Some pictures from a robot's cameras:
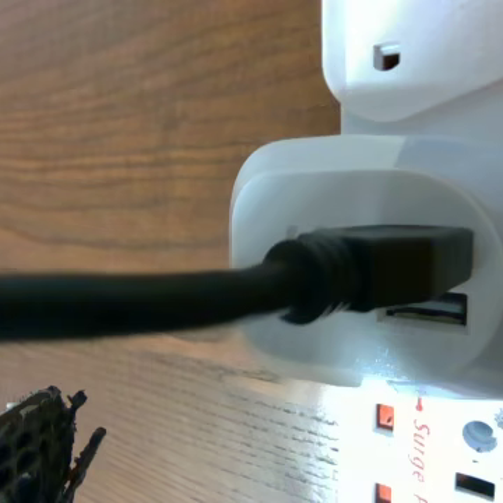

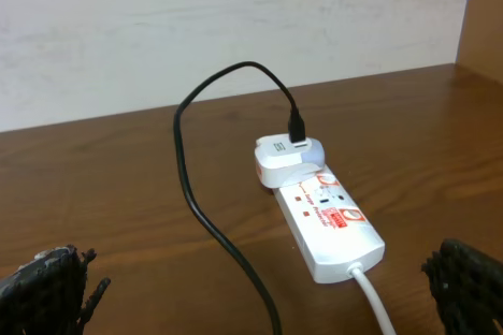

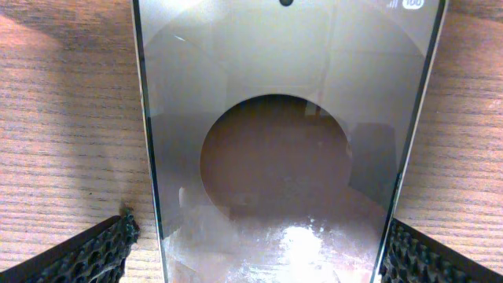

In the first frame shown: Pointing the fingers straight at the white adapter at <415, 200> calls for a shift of 0.9 inches to the right and 1.9 inches up.
